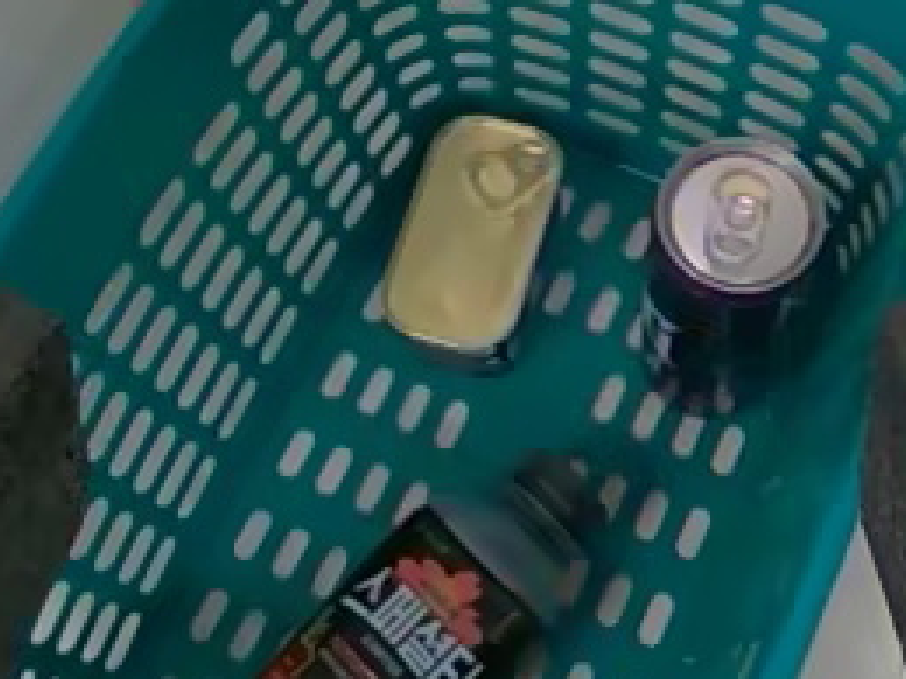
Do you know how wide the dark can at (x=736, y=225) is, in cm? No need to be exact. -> 5 centimeters
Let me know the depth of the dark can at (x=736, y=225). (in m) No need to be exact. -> 0.44 meters
